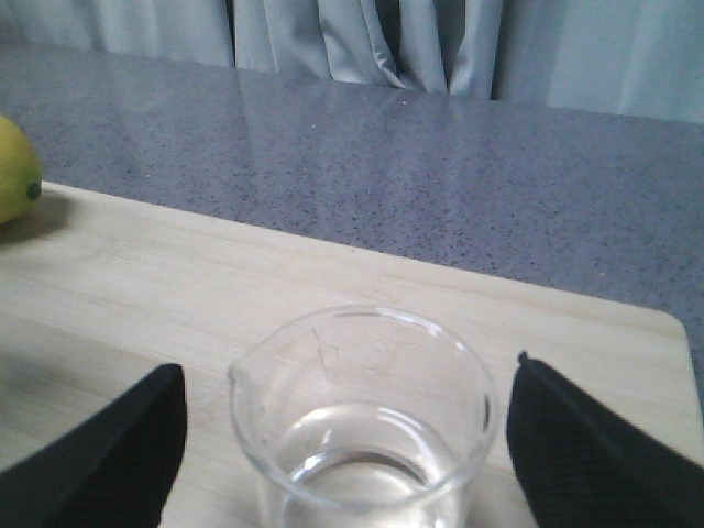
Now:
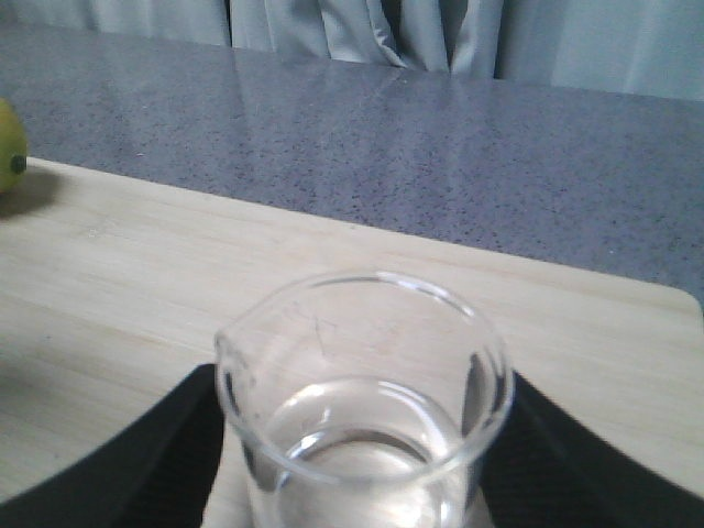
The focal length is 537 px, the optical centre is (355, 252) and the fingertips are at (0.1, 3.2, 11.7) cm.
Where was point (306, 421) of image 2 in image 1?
[309, 443]
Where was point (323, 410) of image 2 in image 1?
[326, 432]
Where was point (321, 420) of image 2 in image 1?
[324, 441]
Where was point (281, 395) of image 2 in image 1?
[286, 417]
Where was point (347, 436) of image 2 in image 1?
[347, 457]
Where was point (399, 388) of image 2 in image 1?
[397, 414]
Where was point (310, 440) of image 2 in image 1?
[313, 461]
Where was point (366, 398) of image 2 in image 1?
[366, 422]
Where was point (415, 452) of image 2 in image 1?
[411, 472]
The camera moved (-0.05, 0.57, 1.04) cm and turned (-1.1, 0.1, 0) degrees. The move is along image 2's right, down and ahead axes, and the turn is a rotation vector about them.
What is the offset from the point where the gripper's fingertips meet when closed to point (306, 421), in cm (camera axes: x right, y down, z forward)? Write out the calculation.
Match in image 1: (309, 443)
Lens distortion: small
Without the rotation = (309, 443) rotated by (1.1, -0.1, 0) degrees = (308, 431)
Disparity in y = 431 - 421 = 10 px
Pixels from centre = 431 - 252 = 179 px
Depth = (focal length * move down - pixels from centre * move ahead) / disparity = (537 * 0.57 - 179 * 1.04) / 10 = (306.09 - 186.16) / 10 = 119.93 / 10 = 12.0 cm
Right of the camera = (x - centre x) * depth / focal length = (306 - 355) * 12.0 / 537 = -1.1 cm
Down from the camera = (y - centre y) * depth / focal length = (421 - 252) * 12.0 / 537 = 3.8 cm
From the fingertips = (right, down, depth) - fingertips = (-1.1, 3.8, 12.0) - (0.1, 3.2, 11.7) = (-1.2, 0.6, 0.3) cm
Would the fingertips close on that exact spot? yes
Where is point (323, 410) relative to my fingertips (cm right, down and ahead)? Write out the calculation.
Match in image 1: (326, 432)
Lens distortion: small
Without the rotation = (326, 432) rotated by (1.1, -0.1, 0) degrees = (325, 421)
Disparity in y = 421 - 410 = 11 px
Pixels from centre = 421 - 252 = 169 px
Depth = (focal length * move down - pixels from centre * move ahead) / disparity = (537 * 0.57 - 169 * 1.04) / 11 = (306.09 - 175.76) / 11 = 130.33 / 11 = 11.8 cm
Right of the camera = (x - centre x) * depth / focal length = (323 - 355) * 11.8 / 537 = -0.7 cm
Down from the camera = (y - centre y) * depth / focal length = (410 - 252) * 11.8 / 537 = 3.5 cm
From the fingertips = (right, down, depth) - fingertips = (-0.7, 3.5, 11.8) - (0.1, 3.2, 11.7) = (-0.8, 0.3, 0.1) cm
Would the fingertips close on that exact spot? yes
